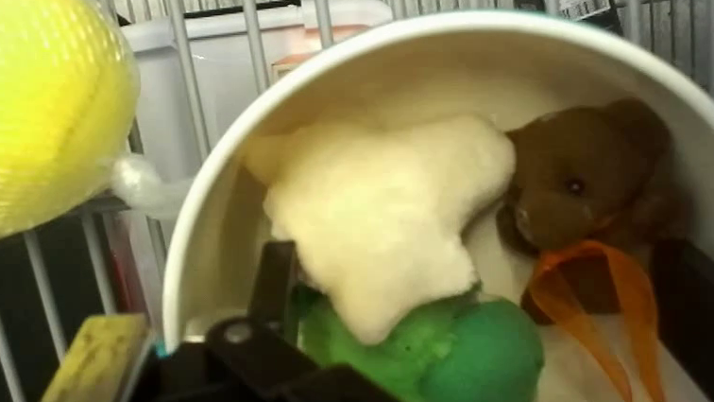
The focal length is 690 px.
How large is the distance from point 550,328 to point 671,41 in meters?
0.644

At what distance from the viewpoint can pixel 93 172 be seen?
6.63 inches

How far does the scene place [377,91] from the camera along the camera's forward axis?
0.161 m

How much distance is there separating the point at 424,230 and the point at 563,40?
2.15 inches

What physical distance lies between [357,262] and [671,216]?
0.071 m

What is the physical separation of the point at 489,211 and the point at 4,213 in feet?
0.389

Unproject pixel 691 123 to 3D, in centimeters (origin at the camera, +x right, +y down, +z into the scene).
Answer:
(6.4, -1.5, 13.2)

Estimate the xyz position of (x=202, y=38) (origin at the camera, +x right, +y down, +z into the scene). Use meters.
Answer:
(-0.133, -0.140, 0.594)

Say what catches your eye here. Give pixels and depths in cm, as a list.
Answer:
- bowl (446, 71): 15.9 cm
- brown toy (579, 172): 16.1 cm

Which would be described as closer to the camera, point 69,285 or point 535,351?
point 535,351

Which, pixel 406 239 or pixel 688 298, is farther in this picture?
pixel 406 239

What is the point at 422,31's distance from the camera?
0.131 meters

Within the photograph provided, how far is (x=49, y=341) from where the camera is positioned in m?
0.232

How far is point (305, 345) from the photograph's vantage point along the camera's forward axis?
11.4 cm

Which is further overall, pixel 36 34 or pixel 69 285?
pixel 69 285

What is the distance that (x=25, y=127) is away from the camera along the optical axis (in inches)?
5.96

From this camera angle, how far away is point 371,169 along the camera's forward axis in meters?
0.165

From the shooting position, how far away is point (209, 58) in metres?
0.597
